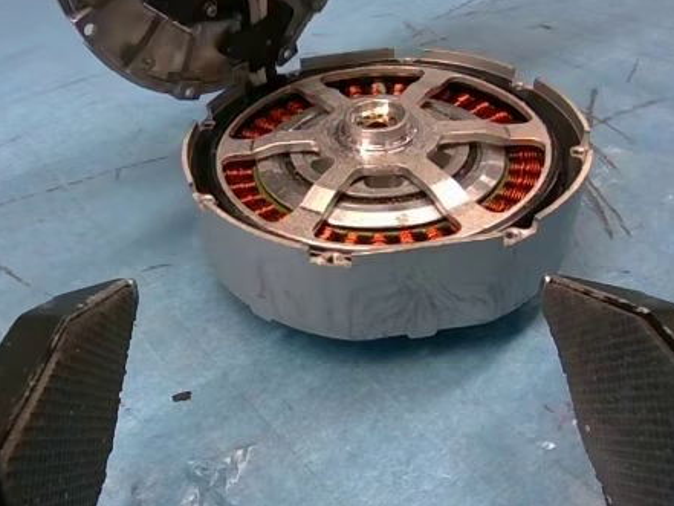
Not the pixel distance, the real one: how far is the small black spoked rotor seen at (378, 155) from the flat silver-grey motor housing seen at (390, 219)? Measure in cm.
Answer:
2.2
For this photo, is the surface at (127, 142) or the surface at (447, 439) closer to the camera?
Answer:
surface at (447, 439)
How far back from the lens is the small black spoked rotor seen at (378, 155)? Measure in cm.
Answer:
14.6
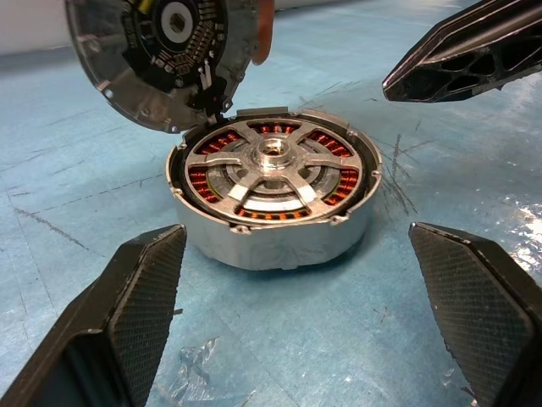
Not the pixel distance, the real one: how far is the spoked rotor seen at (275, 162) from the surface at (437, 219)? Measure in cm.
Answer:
8.5
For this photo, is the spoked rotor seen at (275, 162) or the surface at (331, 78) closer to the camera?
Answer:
spoked rotor seen at (275, 162)
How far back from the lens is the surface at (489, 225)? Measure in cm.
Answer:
15.8
